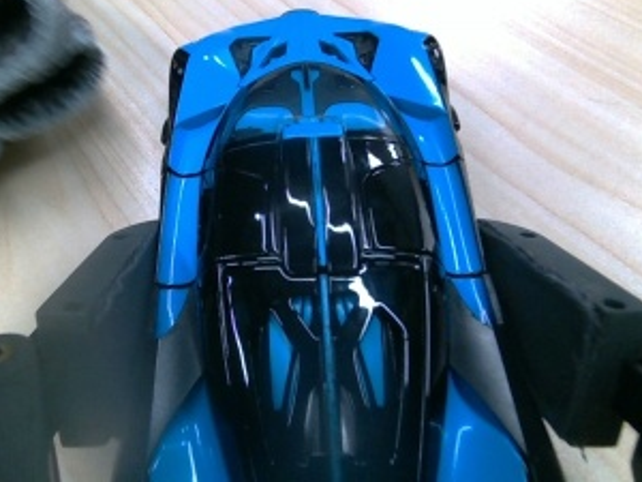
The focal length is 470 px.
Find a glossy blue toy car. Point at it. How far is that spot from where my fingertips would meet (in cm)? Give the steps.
Where the fingertips would meet: at (314, 251), depth ≈ 11.2 cm
Glossy blue toy car: at (319, 260), depth ≈ 6.6 cm
Forward = object depth - fingertip depth = 6.6 - 11.2 = -4.6 cm
Right of the fingertips ≈ -0.3 cm
Down from the fingertips ≈ -0.1 cm
Straight-line distance = √(forward² + right² + down²) = √((-4.6)² + (-0.3)² + (-0.1)²) = 4.6 cm
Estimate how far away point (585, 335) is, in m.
0.062
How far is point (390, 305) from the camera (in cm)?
6.4
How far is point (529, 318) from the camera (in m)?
0.073
